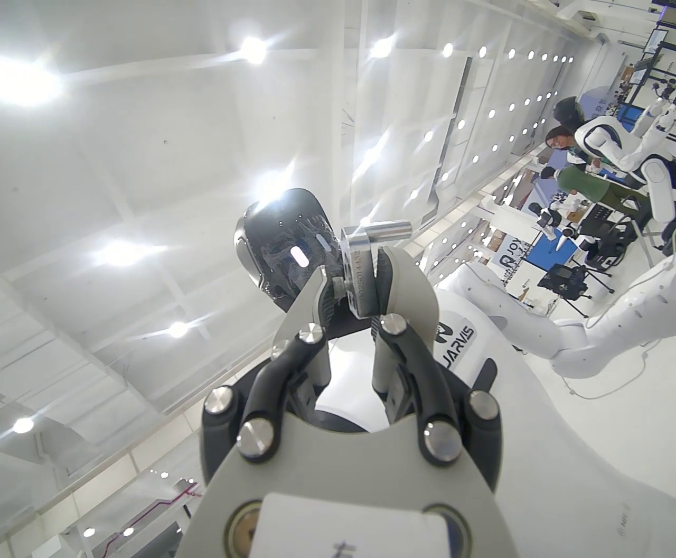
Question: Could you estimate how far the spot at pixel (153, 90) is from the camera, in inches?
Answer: 81.5 inches

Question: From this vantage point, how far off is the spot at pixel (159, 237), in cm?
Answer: 273.0 centimetres

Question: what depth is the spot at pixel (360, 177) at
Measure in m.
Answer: 4.278 metres

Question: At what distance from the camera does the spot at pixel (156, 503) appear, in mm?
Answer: 3492 millimetres

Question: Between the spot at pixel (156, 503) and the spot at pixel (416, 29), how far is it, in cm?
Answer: 804.1 centimetres

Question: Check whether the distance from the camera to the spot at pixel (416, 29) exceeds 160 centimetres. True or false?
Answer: true

